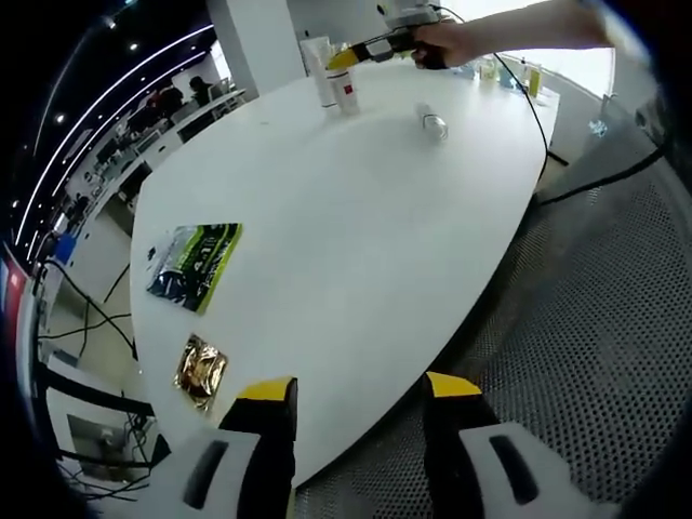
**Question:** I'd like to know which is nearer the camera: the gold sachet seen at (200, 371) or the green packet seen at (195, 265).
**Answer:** the gold sachet

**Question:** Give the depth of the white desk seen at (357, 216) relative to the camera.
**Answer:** roughly 22.0 cm

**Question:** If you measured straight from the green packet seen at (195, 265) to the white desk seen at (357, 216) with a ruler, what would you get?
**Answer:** roughly 20.1 cm

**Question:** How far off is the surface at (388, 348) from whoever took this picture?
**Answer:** roughly 15.2 cm

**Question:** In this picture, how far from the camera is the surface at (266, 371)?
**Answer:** roughly 15.5 cm

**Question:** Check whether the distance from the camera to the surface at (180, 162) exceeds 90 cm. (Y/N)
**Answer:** N

